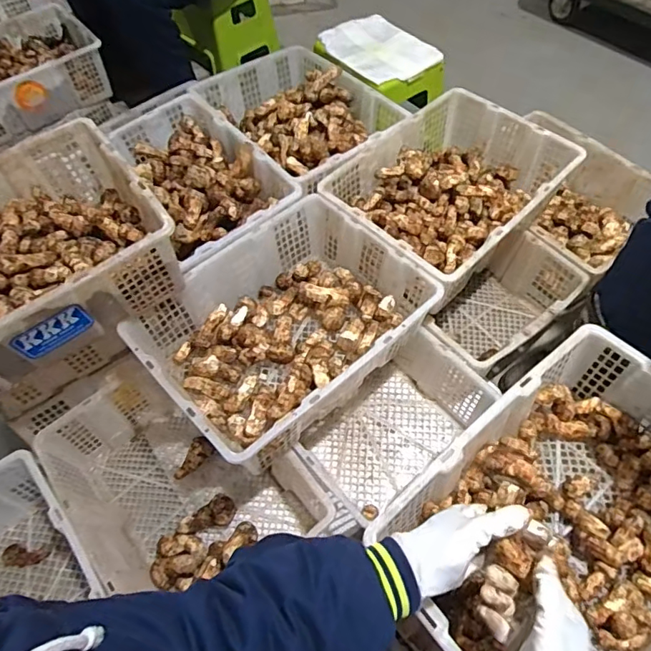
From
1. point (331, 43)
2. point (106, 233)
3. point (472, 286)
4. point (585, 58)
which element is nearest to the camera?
point (106, 233)

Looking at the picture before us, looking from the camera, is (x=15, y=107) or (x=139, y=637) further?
(x=15, y=107)

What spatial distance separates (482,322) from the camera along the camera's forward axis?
48.25 inches

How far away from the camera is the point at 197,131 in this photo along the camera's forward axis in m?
1.271

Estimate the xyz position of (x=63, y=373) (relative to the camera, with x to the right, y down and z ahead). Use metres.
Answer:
(-0.523, 0.095, 0.998)

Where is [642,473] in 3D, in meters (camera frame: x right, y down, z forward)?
(0.473, 0.222, 0.748)

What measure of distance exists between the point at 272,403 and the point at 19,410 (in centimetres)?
50.5

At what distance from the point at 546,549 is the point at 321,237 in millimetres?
785

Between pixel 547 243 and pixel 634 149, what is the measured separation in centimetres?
87.7

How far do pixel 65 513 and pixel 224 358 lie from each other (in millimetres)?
383

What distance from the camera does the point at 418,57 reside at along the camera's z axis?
136.0 centimetres

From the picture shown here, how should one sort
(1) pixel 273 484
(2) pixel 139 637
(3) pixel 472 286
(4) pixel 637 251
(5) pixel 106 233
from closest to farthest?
1. (2) pixel 139 637
2. (4) pixel 637 251
3. (5) pixel 106 233
4. (1) pixel 273 484
5. (3) pixel 472 286

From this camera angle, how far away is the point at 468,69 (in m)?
1.658

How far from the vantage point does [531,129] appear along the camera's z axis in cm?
113.5

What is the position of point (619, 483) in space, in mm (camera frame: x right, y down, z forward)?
(449, 242, 764)

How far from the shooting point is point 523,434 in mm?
774

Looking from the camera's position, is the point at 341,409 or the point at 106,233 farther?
the point at 341,409

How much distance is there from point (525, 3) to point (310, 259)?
6.029ft

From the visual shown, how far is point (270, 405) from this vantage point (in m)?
0.912

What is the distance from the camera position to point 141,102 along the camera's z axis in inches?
67.18

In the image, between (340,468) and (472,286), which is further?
(472,286)

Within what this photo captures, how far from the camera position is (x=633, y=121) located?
5.496 ft

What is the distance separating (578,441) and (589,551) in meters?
0.172
